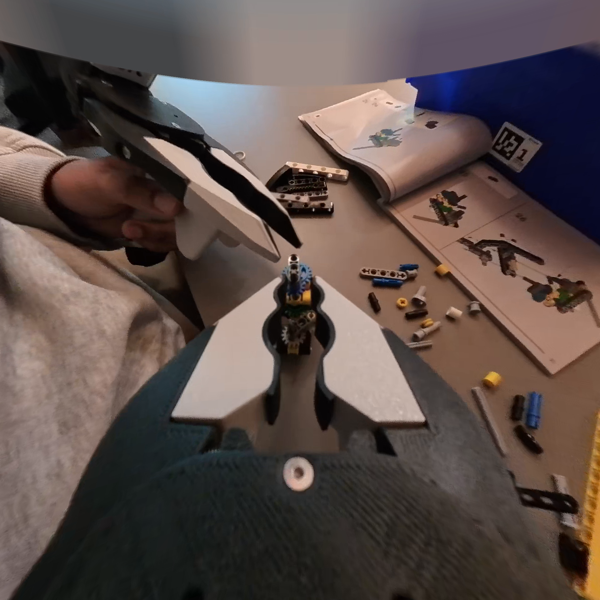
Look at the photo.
<question>How far from the camera would you say point (536,232) is?</question>
<answer>226 millimetres</answer>
<question>Can you tell how far point (41,409) is from the camera?</question>
<answer>120 millimetres</answer>
<question>Is point (27,352) nearer the camera than point (449,251), or is it the reverse?</question>
<answer>point (27,352)</answer>
<question>I need to know which is nearer the camera, point (218,209) or point (579,135).</question>
<answer>point (218,209)</answer>
<question>Please determine how far apart point (27,352) and point (218,209) are.</question>
<answer>123 millimetres</answer>
<question>quick q: point (156,324) under 90 millimetres from the cam? True or false?</question>
<answer>false</answer>
<question>what's the real distance point (41,409) to point (449,251)</question>
<answer>290 millimetres</answer>
